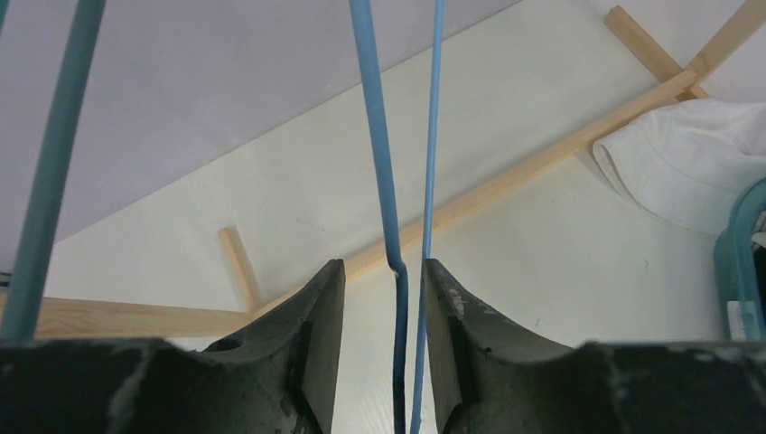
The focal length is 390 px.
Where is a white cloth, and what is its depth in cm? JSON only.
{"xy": [682, 160], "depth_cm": 43.5}
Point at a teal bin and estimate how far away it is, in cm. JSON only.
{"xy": [738, 294], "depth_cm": 34.6}
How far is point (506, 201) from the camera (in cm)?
48.2
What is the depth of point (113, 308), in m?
0.265
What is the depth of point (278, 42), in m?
0.443
